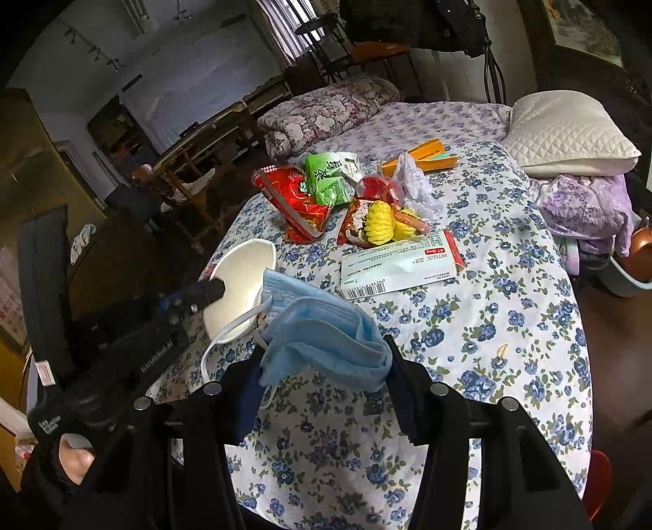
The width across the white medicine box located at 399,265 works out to 44 mm.
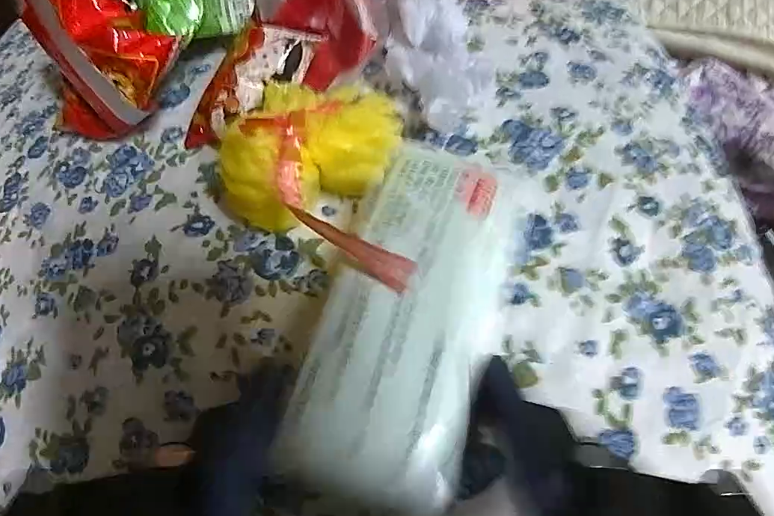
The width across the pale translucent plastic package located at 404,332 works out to 44 mm.
